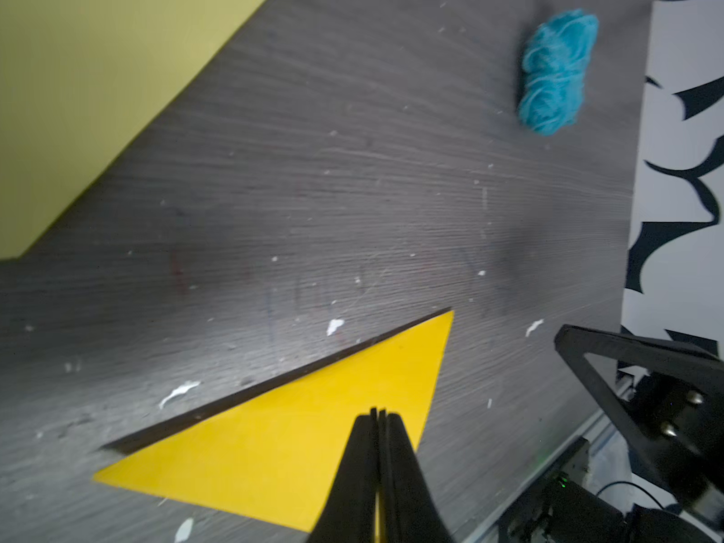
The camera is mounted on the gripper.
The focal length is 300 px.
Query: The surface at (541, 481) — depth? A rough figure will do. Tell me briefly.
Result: Somewhere near 34 centimeters.
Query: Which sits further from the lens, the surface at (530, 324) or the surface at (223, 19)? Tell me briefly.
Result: The surface at (530, 324) is deeper.
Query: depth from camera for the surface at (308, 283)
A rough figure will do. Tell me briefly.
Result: Approximately 16 centimeters.
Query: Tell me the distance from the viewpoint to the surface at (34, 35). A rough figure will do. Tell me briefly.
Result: Roughly 9 centimeters from the viewpoint.
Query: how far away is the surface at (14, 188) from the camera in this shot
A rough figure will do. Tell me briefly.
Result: Its depth is about 10 centimeters.
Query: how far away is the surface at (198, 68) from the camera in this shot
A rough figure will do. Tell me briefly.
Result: 12 centimeters, roughly.
